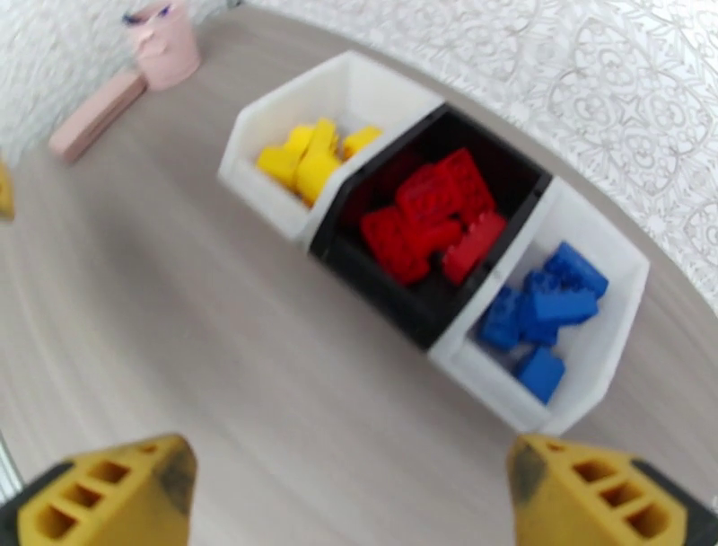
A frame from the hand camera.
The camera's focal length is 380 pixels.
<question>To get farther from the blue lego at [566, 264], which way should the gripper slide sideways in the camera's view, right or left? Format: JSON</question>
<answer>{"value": "left"}</answer>
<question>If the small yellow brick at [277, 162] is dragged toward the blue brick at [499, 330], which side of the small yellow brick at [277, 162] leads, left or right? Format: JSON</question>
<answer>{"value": "right"}</answer>
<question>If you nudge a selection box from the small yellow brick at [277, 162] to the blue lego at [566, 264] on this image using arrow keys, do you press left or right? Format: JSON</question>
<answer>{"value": "right"}</answer>
